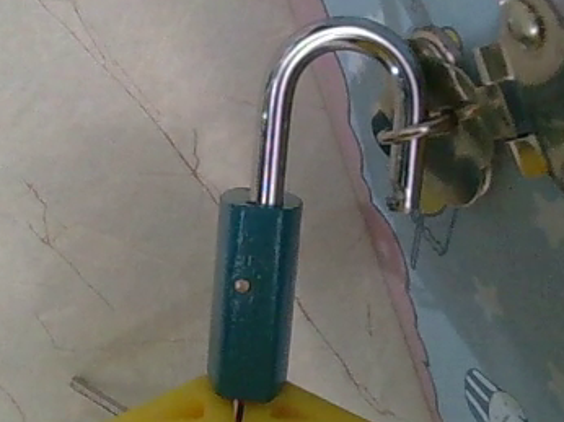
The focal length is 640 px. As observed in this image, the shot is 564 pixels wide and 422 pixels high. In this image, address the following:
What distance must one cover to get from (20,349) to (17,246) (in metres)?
0.018

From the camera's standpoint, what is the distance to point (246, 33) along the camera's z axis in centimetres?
11.9

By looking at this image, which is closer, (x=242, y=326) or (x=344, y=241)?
(x=242, y=326)

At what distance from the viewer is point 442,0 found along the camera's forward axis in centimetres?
7.2

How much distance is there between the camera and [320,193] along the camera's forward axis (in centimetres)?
12.5

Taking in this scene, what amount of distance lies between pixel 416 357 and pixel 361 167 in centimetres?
4.0

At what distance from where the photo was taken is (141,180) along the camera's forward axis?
11.5cm

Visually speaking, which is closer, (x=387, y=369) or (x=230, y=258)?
(x=230, y=258)

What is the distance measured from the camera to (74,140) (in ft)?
0.367

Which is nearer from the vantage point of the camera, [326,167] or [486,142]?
[486,142]

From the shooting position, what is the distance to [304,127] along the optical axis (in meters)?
0.123

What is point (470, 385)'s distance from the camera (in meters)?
0.108

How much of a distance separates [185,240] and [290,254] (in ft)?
0.133

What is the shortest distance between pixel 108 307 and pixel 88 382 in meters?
0.014

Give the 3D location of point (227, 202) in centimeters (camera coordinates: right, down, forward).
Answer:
(-0.7, -0.1, 8.2)

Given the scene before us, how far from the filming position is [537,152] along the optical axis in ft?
0.208

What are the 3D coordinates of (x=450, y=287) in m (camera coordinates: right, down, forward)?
(0.025, 0.011, 0.101)

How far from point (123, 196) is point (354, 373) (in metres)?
0.057

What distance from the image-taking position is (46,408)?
0.113 metres

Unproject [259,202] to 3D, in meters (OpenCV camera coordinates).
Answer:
(-0.003, -0.001, 0.081)
